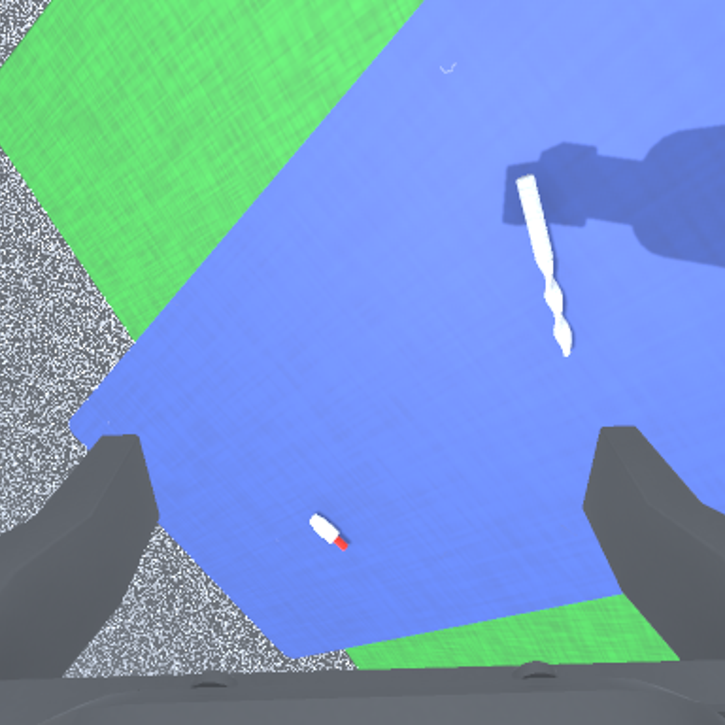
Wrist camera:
Input: To center the plug at [327, 531] on the gripper's axis, what sideways and vertical motion is required?
Output: Left by 31mm, down by 213mm
Input: Give the end-effector-frame move to point [82, 123], all three parts.
Output: Left by 156mm, up by 38mm, forward by 250mm
Input: How far laterally do the gripper fingers have to travel to be aligned with the drill bit at [544, 257]?
Output: Right by 72mm
Input: Work out how far left or right point [503, 280] is from the claw.
Output: Right by 59mm
